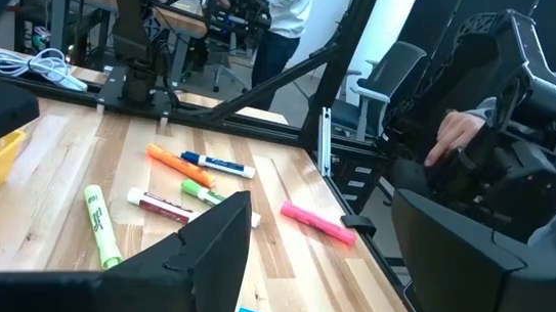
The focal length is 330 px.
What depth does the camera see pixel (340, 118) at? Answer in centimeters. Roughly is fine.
225cm
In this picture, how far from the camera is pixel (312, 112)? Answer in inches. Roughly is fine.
28in
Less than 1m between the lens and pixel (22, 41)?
nope
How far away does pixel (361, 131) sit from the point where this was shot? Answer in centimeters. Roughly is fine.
207cm
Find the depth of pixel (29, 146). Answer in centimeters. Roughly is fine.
46cm
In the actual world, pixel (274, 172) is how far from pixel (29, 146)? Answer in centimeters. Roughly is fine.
37cm
